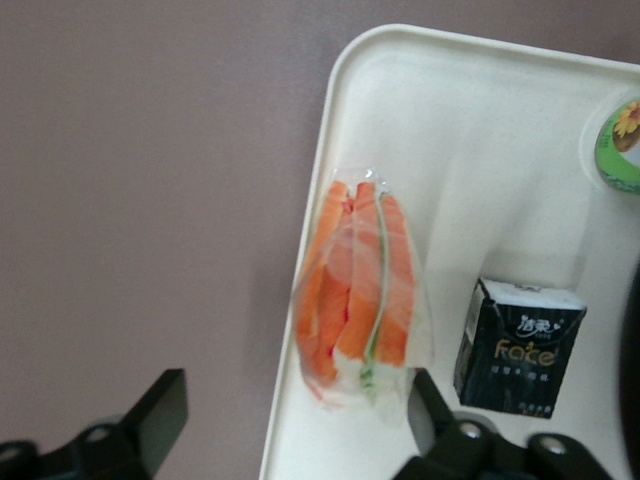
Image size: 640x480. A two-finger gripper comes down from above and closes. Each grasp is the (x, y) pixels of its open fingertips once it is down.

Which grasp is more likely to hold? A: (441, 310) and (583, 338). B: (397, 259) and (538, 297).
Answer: A

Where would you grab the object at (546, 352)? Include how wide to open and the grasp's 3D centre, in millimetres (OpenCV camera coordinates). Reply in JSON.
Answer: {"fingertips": [[441, 319], [573, 360]], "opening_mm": 82, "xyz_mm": [109, 59, 229]}

